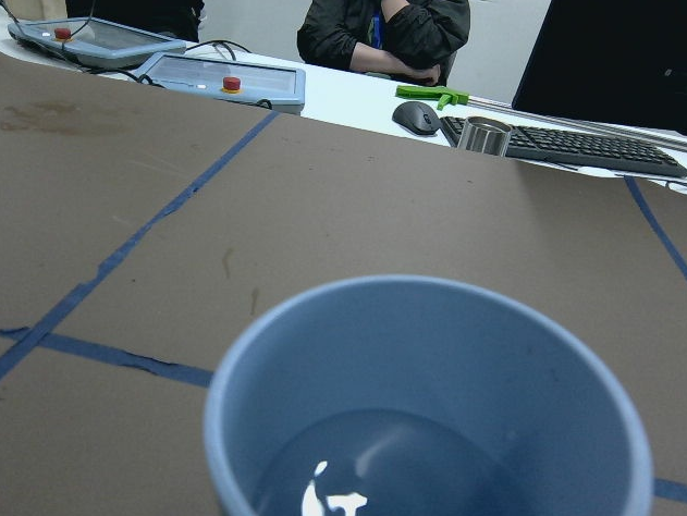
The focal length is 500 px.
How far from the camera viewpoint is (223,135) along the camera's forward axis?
50.3 centimetres

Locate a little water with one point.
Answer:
(333, 501)

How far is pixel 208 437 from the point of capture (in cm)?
14.1

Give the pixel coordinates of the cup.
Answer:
[431, 390]

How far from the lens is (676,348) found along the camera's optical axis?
31.6cm

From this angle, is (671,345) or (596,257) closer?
(671,345)

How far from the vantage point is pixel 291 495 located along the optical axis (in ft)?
0.602

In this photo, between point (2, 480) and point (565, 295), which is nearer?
point (2, 480)

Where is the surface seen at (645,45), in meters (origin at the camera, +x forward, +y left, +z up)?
(0.572, -0.345, 0.244)

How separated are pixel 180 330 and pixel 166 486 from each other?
0.090m

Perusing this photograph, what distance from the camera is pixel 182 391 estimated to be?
0.769 ft

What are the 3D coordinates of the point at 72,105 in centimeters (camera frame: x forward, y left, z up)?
(51.4, 27.7, 15.6)

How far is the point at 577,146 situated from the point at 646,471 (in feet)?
2.929

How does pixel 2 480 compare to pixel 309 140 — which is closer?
pixel 2 480

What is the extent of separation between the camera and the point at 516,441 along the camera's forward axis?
18.3 cm

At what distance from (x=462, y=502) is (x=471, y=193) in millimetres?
333

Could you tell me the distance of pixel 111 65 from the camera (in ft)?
3.081

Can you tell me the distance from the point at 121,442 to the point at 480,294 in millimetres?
157

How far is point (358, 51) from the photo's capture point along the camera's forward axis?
4.479ft
